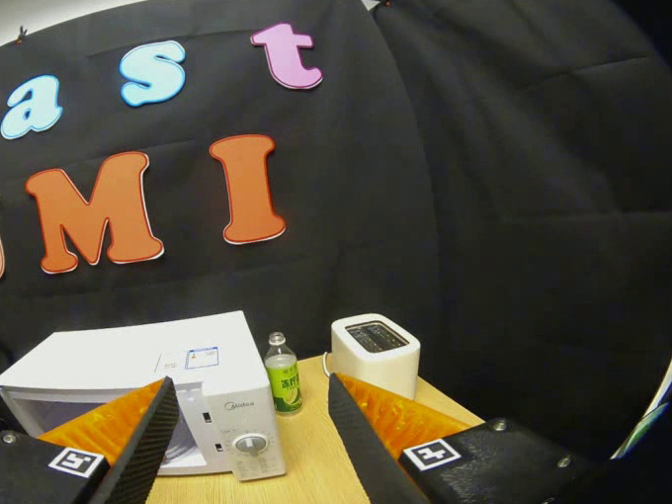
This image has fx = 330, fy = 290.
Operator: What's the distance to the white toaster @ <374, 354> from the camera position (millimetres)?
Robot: 541 mm
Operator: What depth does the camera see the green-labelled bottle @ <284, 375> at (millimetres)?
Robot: 553 mm
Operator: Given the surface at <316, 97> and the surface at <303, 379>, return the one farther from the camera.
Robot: the surface at <316, 97>
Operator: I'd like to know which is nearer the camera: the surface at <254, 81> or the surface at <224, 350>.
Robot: the surface at <224, 350>
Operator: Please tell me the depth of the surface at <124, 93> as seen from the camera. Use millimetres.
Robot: 610 mm
